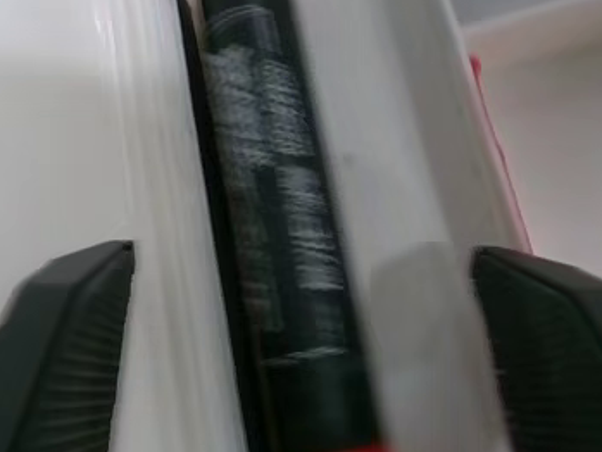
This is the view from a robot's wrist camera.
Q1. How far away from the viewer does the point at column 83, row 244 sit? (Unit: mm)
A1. About 105 millimetres.

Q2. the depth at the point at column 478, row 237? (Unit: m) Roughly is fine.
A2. About 0.11 metres.

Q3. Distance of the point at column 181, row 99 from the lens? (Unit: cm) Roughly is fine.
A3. About 12 centimetres.

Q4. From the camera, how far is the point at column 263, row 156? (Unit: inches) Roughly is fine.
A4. About 4 inches.

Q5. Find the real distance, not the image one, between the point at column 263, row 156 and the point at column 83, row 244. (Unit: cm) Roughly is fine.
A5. About 3 centimetres.

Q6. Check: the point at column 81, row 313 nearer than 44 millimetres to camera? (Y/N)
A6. N.

